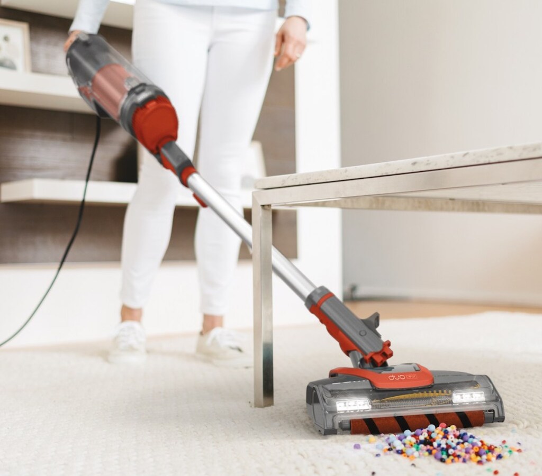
- estimated depth of the spot at pixel 301,25: 7.0ft
- the white sneaker located at 223,348 z distance from camera: 7.4ft
- far object the spot at pixel 164,109 vs the vacuum cleaner: the spot at pixel 164,109
- farther target (the spot at pixel 80,157, the spot at pixel 111,99): the spot at pixel 80,157
- Distance (the white sneaker located at 223,348, the gray plastic housing located at 398,400): 2.6ft
- the spot at pixel 80,157 distance from the vacuum cleaner located at 355,335: 5.0ft
